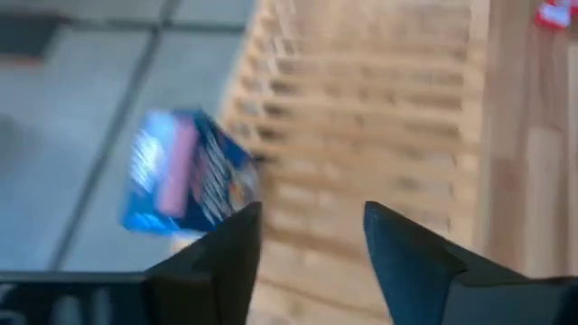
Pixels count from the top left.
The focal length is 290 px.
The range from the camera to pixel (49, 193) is 1.635 metres.
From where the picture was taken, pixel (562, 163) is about 0.372 metres away.
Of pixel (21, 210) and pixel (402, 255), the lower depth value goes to pixel (402, 255).
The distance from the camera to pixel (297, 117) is 0.295 metres.
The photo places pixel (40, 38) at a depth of 2.043 metres.
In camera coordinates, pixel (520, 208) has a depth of 0.368 metres.
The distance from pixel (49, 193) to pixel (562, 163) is 2.136 metres.
